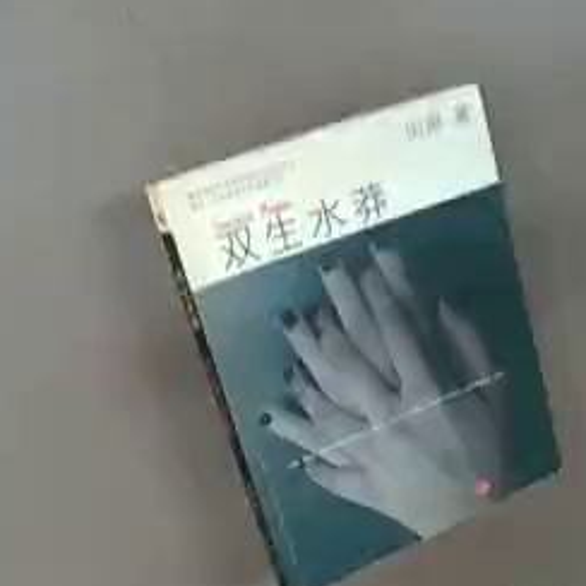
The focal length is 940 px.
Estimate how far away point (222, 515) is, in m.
0.48
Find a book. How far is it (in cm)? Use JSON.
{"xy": [344, 270], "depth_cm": 44.0}
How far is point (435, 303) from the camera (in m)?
0.46
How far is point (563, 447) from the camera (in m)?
0.51
